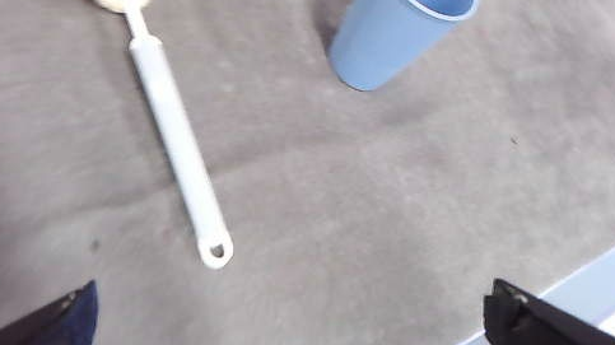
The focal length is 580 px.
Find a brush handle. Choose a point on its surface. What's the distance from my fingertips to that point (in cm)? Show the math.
Where the fingertips would meet: pixel (294, 300), depth ≈ 13.3 cm
Brush handle: pixel (215, 246), depth ≈ 36.0 cm
Ahead = object depth − fingertip depth = 36.0 − 13.3 = 22.7 cm
Right of the fingertips ≈ -4.9 cm
Down from the fingertips ≈ 1.2 cm
Distance = √(ahead² + right² + down²) = √(22.7² + (-4.9)² + 1.2²) = 23.3 cm
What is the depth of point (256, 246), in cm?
37.5
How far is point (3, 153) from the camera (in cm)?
33.3
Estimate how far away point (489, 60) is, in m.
0.573
